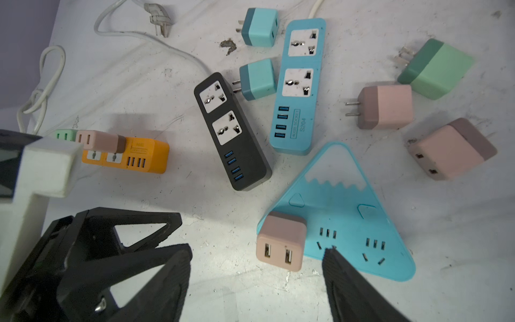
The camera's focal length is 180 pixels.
Q1. If the socket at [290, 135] were exchanged with the plug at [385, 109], would the socket have to travel rightward in the camera's view? Answer in JSON.
A1. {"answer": "yes"}

Q2. If horizontal pixel positions are counted from the image's right edge, is the socket's value larger or smaller than the gripper's? Answer in JSON.
A2. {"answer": "smaller"}

Q3. Holding the gripper still, which way must the plug be shifted, right or left as the camera sees it, to end up at the gripper? Answer in JSON.
A3. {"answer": "left"}

